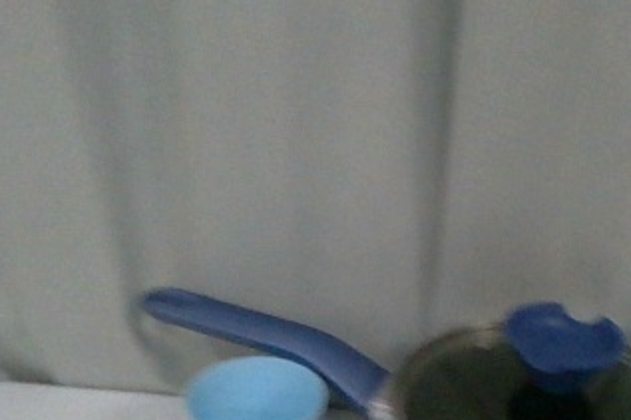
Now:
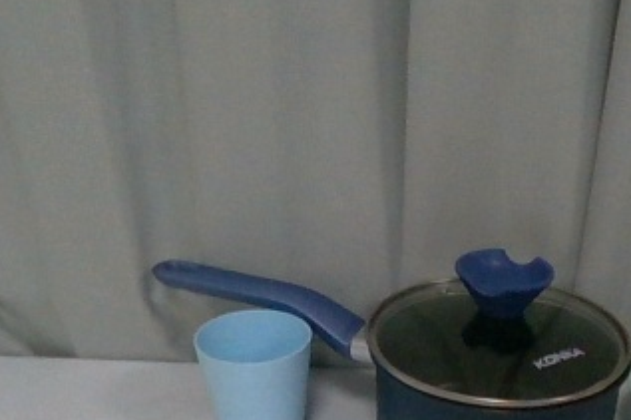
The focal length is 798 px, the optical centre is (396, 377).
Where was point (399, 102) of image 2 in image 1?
[442, 116]
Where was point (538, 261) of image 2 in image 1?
[603, 323]
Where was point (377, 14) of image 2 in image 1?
[420, 8]
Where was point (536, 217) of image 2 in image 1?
[600, 258]
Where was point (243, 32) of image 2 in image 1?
[252, 25]
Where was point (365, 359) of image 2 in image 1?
out of view
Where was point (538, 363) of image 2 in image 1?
out of view
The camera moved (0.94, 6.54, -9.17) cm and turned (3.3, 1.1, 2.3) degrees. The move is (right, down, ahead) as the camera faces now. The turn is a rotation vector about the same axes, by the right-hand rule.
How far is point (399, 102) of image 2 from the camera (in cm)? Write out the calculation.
Match in image 1: (442, 116)
Lens distortion: small
With the camera's turn undone = (442, 116) rotated by (-3.3, -1.1, -2.3) degrees = (417, 165)
Disparity in y = 165 - 102 = 63 px
Pixels from centre = 165 - 377 = -212 px
Depth = (focal length × move down - pixels from centre × move ahead) / disparity = (798 × 6.54 - (-212) × (-9.17)) / 63 = (5218.92 - 1944.04) / 63 = 3274.88 / 63 = 52.0 cm
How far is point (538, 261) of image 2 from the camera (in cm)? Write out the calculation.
Match in image 1: (603, 323)
Lens distortion: small
With the camera's turn undone = (603, 323) rotated by (-3.3, -1.1, -2.3) degrees = (585, 361)
Disparity in y = 361 - 261 = 100 px
Pixels from centre = 361 - 377 = -16 px
Depth = (focal length × move down - pixels from centre × move ahead) / disparity = (798 × 6.54 - (-16) × (-9.17)) / 100 = (5218.92 - 146.72) / 100 = 5072.2 / 100 = 50.7 cm
